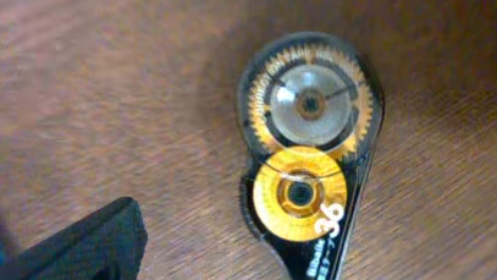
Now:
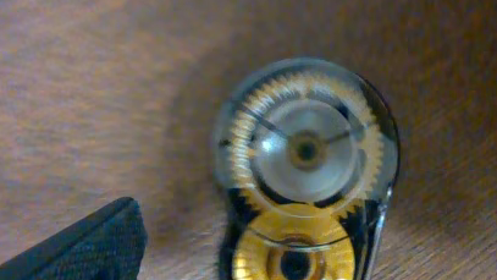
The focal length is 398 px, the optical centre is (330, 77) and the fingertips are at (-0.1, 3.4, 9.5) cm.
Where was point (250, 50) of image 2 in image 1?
[266, 26]
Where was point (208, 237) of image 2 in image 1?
[231, 175]
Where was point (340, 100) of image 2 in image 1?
[337, 65]
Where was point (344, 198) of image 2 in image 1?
[340, 143]
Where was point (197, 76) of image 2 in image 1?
[223, 46]
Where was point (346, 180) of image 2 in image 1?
[342, 129]
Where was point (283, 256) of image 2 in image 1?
[291, 186]
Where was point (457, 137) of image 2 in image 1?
[434, 99]
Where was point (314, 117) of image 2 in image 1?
[317, 78]
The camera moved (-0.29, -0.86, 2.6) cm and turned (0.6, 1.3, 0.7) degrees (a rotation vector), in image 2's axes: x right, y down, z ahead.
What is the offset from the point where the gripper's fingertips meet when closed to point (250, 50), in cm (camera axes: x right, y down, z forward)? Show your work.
Match in image 1: (266, 26)
Lens distortion: small
Without the rotation = (266, 26) rotated by (-0.6, -1.3, -0.7) degrees = (256, 31)
Parallax in y = 31 - 50 = -19 px
Pixels from centre = 31 - 77 = -46 px
Depth = (focal length * move down - pixels from centre * move ahead) / parallax = (398 * (-0.86) - (-46) * 2.6) / (-19) = (-342.28 - (-119.6)) / (-19) = -222.68 / (-19) = 11.7 cm
Right of the camera = (x - centre x) * depth / focal length = (250 - 330) * 11.7 / 398 = -2.4 cm
Down from the camera = (y - centre y) * depth / focal length = (50 - 77) * 11.7 / 398 = -0.8 cm
Offset = (right, down, depth) - fingertips = (-2.4, -0.8, 11.7) - (-0.1, 3.4, 9.5) = (-2.3, -4.2, 2.2) cm
Would closing now pinch that exact spot? no
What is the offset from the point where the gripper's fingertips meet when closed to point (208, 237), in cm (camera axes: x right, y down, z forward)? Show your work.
Match in image 1: (231, 175)
Lens distortion: small
Without the rotation = (231, 175) rotated by (-0.6, -1.3, -0.7) degrees = (222, 181)
Parallax in y = 181 - 237 = -56 px
Pixels from centre = 181 - 77 = 104 px
Depth = (focal length * move down - pixels from centre * move ahead) / parallax = (398 * (-0.86) - 104 * 2.6) / (-56) = (-342.28 - 270.4) / (-56) = -612.68 / (-56) = 10.9 cm
Right of the camera = (x - centre x) * depth / focal length = (208 - 330) * 10.9 / 398 = -3.3 cm
Down from the camera = (y - centre y) * depth / focal length = (237 - 77) * 10.9 / 398 = 4.4 cm
Offset = (right, down, depth) - fingertips = (-3.3, 4.4, 10.9) - (-0.1, 3.4, 9.5) = (-3.2, 1.0, 1.4) cm
Would closing now pinch that exact spot? maybe
